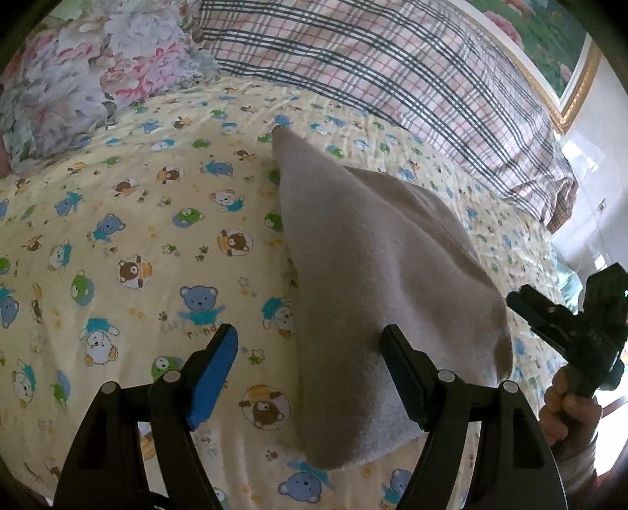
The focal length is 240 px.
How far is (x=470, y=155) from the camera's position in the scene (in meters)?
0.496

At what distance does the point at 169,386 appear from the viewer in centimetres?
6.3

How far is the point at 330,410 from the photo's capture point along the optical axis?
0.373 ft

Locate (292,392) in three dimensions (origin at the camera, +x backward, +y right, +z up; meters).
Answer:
(-0.143, -0.011, -0.085)

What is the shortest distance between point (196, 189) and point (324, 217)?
13.6 centimetres

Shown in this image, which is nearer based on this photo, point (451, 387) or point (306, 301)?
point (451, 387)

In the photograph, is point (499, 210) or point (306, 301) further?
point (499, 210)

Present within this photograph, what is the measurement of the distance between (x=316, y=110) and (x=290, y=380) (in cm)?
42.8

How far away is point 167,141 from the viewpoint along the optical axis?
0.240 metres

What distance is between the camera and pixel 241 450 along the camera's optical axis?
107 millimetres

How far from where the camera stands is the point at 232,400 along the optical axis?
0.413 feet

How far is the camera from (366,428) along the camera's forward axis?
102 millimetres

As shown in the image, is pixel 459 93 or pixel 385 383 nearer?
pixel 385 383

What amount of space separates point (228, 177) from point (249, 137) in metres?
0.093

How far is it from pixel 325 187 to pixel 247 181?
10.0cm

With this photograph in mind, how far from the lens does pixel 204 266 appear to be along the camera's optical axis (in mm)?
175

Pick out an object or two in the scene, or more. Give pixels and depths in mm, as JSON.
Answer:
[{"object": "yellow bear-print bed sheet", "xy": [137, 235], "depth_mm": 164}, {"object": "beige fleece cloth", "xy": [377, 275], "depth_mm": 146}, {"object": "plaid pillow", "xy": [373, 59], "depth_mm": 352}]

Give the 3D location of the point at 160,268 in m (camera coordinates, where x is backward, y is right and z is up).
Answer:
(-0.158, -0.112, -0.004)
